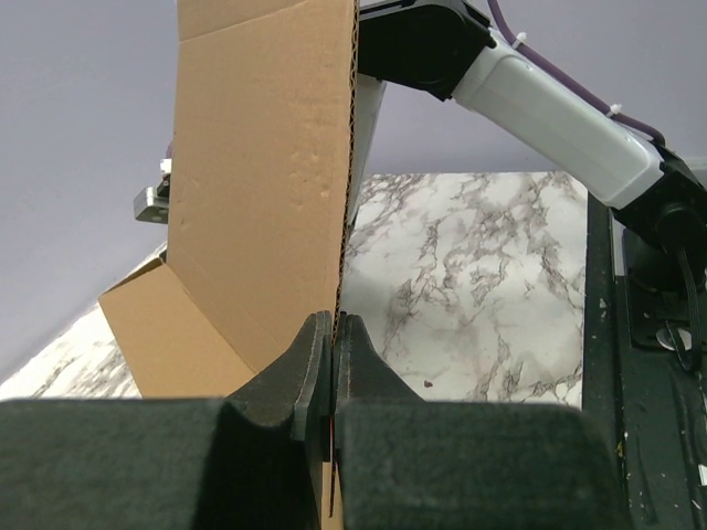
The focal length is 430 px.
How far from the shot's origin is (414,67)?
0.339 meters

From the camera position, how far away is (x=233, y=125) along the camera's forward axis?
23.2cm

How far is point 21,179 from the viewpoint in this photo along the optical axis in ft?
1.972

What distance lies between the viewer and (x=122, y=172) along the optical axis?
740mm

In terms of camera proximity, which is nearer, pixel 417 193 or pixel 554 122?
pixel 554 122

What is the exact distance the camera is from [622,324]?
1.454ft

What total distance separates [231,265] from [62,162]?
1.863 feet

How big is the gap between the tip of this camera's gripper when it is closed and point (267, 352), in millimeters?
85

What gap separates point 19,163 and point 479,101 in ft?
2.037

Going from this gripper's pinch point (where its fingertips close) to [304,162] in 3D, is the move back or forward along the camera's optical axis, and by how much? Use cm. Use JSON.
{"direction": "forward", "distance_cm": 2.3}

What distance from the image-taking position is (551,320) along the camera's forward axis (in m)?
0.466

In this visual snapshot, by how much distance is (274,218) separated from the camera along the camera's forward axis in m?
0.200

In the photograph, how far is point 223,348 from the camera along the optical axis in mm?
272

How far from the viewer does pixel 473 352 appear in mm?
457

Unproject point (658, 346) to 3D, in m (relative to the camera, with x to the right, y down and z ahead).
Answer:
(0.286, 0.072, 0.406)

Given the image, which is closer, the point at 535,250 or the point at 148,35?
the point at 535,250

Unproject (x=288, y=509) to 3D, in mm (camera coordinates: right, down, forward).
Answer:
(-11, 37, 67)

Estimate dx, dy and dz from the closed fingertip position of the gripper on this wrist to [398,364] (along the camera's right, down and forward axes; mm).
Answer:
(51, 83, 317)

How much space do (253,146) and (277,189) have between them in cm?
3.4

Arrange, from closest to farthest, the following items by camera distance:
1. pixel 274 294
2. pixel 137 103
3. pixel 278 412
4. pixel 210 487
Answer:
pixel 210 487 < pixel 278 412 < pixel 274 294 < pixel 137 103

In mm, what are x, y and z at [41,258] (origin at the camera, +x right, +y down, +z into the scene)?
(-468, -17, 634)

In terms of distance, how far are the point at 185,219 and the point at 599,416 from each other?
38.0 cm

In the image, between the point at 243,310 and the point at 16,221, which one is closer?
the point at 243,310

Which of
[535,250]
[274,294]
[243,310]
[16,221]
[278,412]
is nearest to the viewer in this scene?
[278,412]

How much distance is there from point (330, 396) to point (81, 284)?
2.375ft

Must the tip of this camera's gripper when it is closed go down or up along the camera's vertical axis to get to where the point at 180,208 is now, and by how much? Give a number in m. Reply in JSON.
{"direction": "up", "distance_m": 0.065}

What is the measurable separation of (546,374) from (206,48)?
15.53 inches
